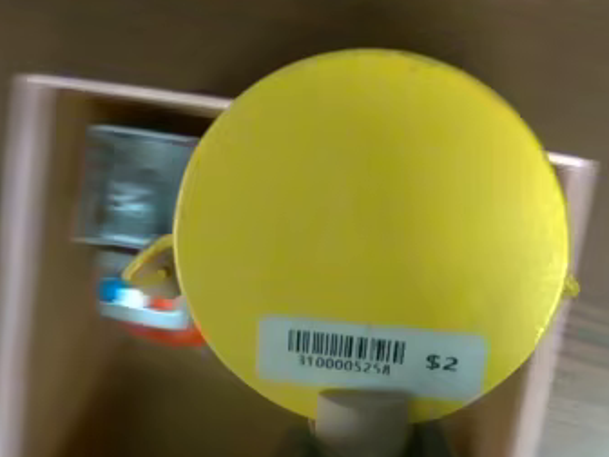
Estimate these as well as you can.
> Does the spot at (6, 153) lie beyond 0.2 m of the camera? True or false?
true
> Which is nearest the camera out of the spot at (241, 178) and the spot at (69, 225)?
the spot at (241, 178)
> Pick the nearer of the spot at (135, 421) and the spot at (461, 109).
the spot at (461, 109)
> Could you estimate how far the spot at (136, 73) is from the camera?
0.31 m
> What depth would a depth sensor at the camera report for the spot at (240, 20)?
0.29 m
